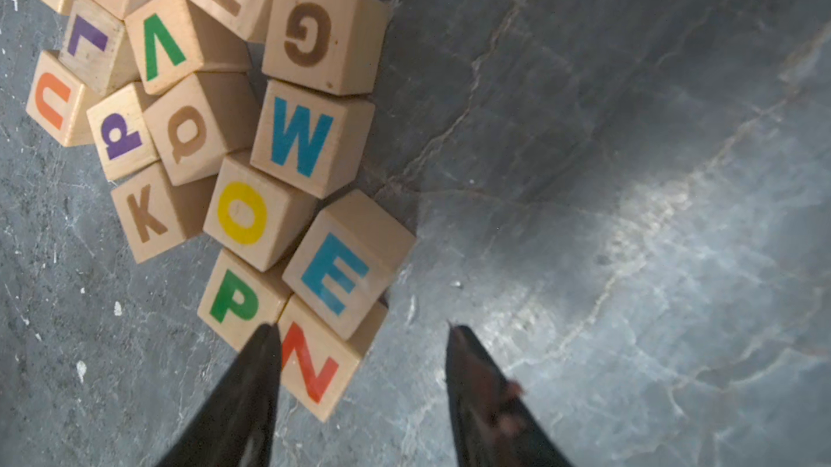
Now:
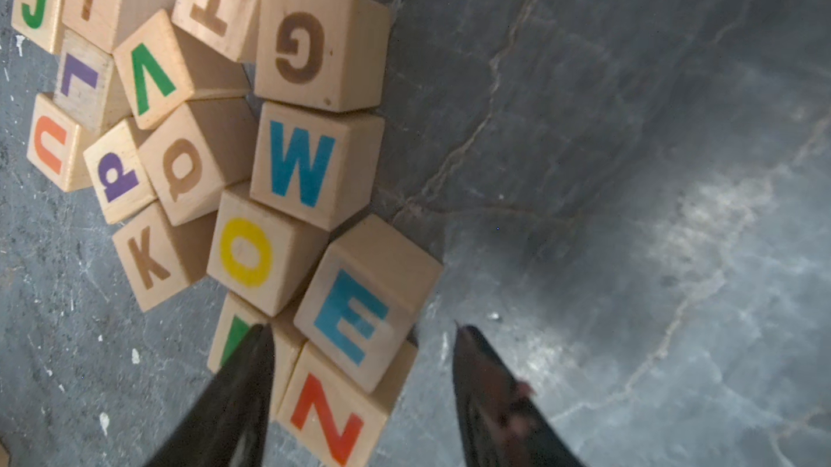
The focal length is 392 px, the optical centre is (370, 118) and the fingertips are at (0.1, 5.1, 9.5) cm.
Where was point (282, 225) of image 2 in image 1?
[278, 191]
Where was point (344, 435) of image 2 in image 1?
[320, 375]
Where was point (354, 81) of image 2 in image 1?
[354, 69]
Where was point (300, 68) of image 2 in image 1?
[306, 52]
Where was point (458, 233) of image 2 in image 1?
[432, 211]
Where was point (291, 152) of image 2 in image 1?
[292, 126]
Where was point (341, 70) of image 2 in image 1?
[344, 58]
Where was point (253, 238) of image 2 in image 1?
[250, 201]
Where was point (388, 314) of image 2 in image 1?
[368, 273]
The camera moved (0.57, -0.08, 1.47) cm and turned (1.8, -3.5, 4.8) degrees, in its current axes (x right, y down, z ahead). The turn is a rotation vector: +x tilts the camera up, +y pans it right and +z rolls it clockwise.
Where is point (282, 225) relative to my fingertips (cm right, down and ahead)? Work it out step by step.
Match in image 1: (278, 191)
Lens distortion: small
With the camera's turn undone = (278, 191) rotated by (-1.8, 3.5, -4.8) degrees = (309, 209)
Shift in x = 309 - 282 = 27 px
Pixels from centre = 309 - 370 = -61 px
Depth = (focal length * move right - pixels from centre * move ahead) / shift = (392 * 0.57 - (-61) * 1.47) / 27 = (223.44 - (-89.67)) / 27 = 313.11 / 27 = 11.6 cm
Right of the camera ≈ -2.6 cm
Down from the camera ≈ 2.9 cm
Offset = (right, down, depth) - fingertips = (-2.6, 2.9, 11.6) - (0.1, 5.1, 9.5) = (-2.7, -2.2, 2.1) cm
Between the fingers? no
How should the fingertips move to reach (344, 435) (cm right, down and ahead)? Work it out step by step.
Match in image 1: (320, 375)
Lens distortion: small
With the camera's turn undone = (320, 375) rotated by (-1.8, 3.5, -4.8) degrees = (366, 394)
Shift in y = 394 - 435 = -41 px
Pixels from centre = 394 - 118 = 276 px
Depth = (focal length * move down - pixels from centre * move ahead) / shift = (392 * (-0.08) - 276 * 1.47) / (-41) = (-31.36 - 405.72) / (-41) = -437.08 / (-41) = 10.7 cm
Right of the camera ≈ -0.7 cm
Down from the camera ≈ 8.1 cm
Offset = (right, down, depth) - fingertips = (-0.7, 8.1, 10.7) - (0.1, 5.1, 9.5) = (-0.8, 3.0, 1.2) cm
Between the fingers? no
